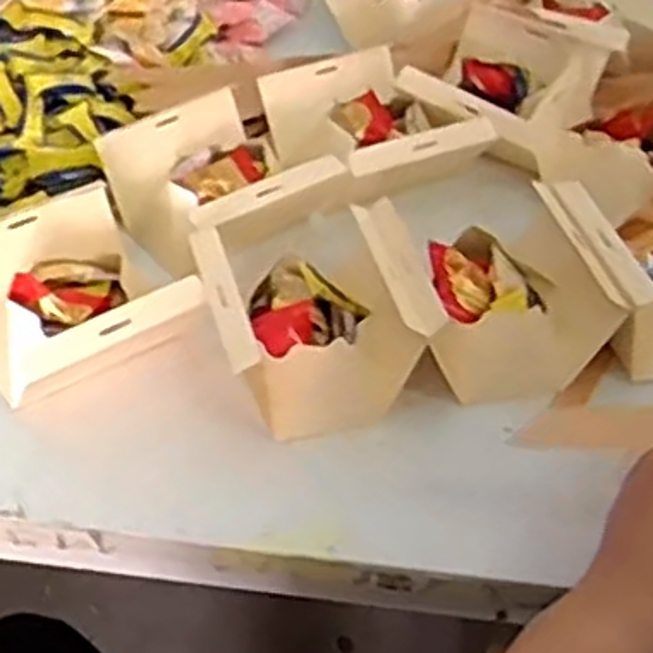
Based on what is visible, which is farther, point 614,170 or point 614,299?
point 614,170

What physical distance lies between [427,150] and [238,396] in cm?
24.9

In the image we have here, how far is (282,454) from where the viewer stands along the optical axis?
0.599 m

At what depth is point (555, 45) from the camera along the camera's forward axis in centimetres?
86.6

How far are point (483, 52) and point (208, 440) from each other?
46.6 cm

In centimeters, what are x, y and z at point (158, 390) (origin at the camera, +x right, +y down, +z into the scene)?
(-10.8, 4.2, 63.0)

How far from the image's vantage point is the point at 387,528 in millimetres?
584

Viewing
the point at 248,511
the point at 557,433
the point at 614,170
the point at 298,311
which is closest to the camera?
the point at 557,433

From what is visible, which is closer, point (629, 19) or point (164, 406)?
point (164, 406)

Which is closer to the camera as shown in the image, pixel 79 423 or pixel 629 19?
pixel 79 423

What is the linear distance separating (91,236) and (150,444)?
0.557ft

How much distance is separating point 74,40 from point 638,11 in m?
0.510

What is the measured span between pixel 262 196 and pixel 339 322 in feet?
0.367

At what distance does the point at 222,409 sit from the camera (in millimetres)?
621

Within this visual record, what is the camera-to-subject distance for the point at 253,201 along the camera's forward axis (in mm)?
688

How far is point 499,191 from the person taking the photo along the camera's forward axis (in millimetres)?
797

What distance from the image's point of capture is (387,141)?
738mm

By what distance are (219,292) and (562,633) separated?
283mm

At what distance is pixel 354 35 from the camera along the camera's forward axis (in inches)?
37.40

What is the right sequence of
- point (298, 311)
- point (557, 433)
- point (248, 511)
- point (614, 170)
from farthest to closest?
1. point (614, 170)
2. point (298, 311)
3. point (248, 511)
4. point (557, 433)

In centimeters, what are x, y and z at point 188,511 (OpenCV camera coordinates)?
(-8.1, 10.8, 57.2)

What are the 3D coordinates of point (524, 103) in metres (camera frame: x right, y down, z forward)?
(0.162, -0.183, 0.831)

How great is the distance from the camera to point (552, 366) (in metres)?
0.649
